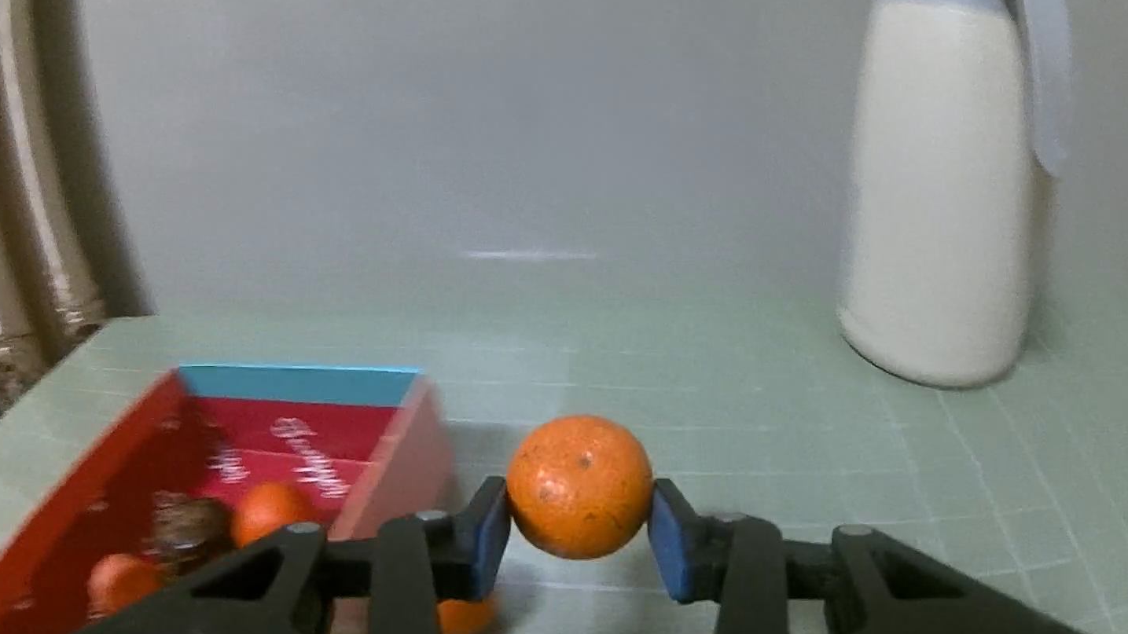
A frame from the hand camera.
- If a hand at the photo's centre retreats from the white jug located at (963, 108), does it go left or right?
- Left
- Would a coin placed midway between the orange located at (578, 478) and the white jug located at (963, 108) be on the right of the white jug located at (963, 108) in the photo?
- No
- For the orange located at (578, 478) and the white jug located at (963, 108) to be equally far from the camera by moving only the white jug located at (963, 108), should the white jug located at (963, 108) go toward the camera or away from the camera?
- Toward the camera
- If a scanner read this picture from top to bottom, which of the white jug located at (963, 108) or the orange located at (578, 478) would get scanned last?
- The orange
